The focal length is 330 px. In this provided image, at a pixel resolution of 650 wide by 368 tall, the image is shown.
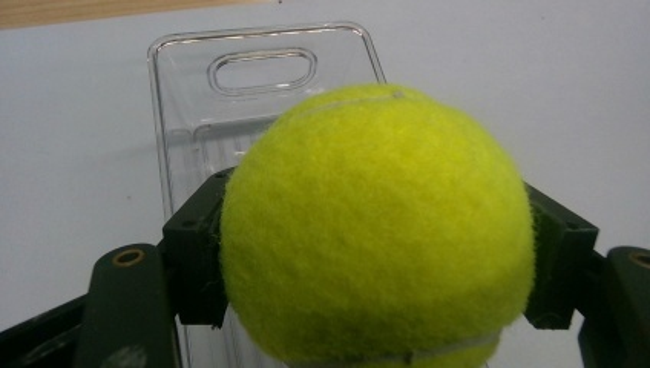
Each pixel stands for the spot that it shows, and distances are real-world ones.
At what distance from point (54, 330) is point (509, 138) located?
27.1cm

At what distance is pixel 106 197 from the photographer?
0.642ft

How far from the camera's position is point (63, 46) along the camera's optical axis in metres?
0.225

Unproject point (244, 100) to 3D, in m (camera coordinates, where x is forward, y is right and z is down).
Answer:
(0.217, -0.052, -0.054)

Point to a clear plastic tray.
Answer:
(232, 129)

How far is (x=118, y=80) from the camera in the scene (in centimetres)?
22.1

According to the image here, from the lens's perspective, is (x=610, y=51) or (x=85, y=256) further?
(x=610, y=51)

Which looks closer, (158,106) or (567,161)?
(158,106)

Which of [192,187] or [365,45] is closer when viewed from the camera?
[365,45]

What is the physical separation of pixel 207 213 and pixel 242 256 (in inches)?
0.71

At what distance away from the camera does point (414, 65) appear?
0.841 feet

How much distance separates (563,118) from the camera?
25.9 centimetres

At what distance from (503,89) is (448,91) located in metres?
0.048

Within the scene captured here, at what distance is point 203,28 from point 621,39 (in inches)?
14.28

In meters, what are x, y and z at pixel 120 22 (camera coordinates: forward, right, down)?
(0.237, -0.146, -0.116)

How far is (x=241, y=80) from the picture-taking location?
0.228 m

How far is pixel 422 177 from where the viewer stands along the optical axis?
0.058 metres

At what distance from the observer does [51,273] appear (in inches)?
7.04

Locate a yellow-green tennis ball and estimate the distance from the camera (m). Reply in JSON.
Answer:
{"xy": [379, 230], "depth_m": 0.056}
